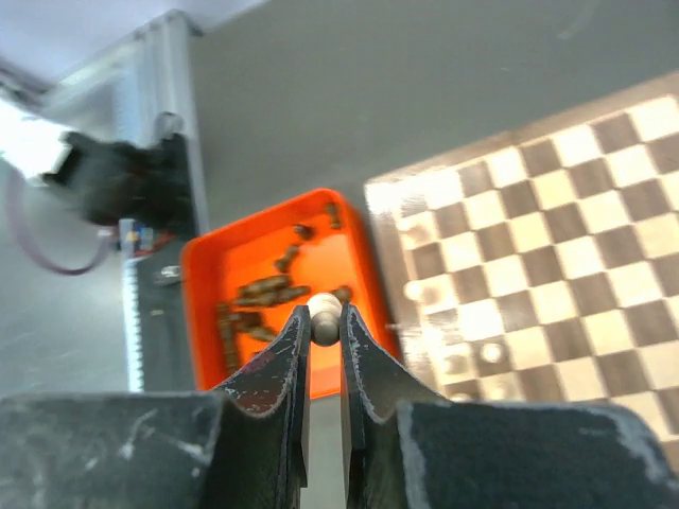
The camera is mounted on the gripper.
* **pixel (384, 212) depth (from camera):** 40.2 cm.
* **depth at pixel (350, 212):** 40.2 cm.
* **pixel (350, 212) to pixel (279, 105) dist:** 19.6 cm.
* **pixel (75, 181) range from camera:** 39.9 cm.
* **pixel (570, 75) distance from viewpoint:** 38.8 cm.
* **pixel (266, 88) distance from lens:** 52.1 cm.
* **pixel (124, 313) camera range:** 52.5 cm.
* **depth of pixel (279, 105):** 50.7 cm.
